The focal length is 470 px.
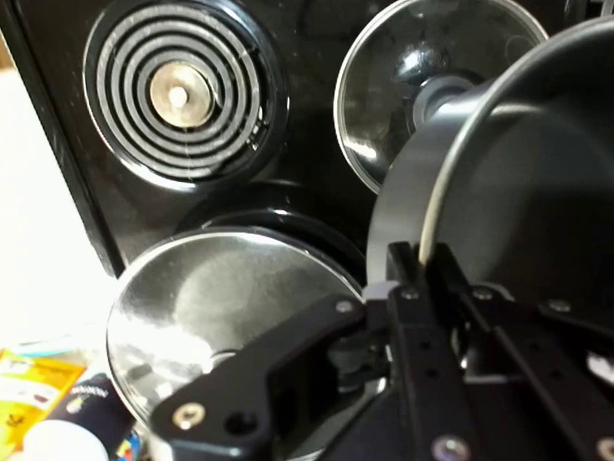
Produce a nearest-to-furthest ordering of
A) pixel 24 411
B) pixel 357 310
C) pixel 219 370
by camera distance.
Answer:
pixel 219 370
pixel 357 310
pixel 24 411

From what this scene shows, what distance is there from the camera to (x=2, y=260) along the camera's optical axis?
0.566 meters

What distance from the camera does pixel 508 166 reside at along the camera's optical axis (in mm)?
222

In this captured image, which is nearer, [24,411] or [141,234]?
[141,234]

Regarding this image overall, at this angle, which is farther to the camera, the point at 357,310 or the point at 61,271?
the point at 61,271

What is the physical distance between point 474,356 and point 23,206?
0.548 meters

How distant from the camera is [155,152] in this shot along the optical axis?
0.440 meters

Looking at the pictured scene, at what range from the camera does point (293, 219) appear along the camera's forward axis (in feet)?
1.497

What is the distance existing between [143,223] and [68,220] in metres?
0.103

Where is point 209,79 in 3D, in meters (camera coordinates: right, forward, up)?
(-0.083, 0.412, 0.131)

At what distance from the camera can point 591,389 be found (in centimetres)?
8.1

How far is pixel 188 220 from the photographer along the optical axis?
18.87 inches

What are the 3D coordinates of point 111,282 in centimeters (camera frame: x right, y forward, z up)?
(-21.2, 52.7, -5.6)

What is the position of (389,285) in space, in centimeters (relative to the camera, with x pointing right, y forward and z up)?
(2.4, 13.8, -1.6)

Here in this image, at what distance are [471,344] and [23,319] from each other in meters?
0.614

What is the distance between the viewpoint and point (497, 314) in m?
0.116

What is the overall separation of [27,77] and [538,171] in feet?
1.416

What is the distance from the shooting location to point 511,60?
38.0 centimetres

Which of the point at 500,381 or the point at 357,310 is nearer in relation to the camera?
the point at 500,381

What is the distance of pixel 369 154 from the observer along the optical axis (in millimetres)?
428

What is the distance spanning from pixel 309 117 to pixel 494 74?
163 mm

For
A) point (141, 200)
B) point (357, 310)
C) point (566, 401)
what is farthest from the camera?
point (141, 200)

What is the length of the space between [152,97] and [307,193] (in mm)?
161
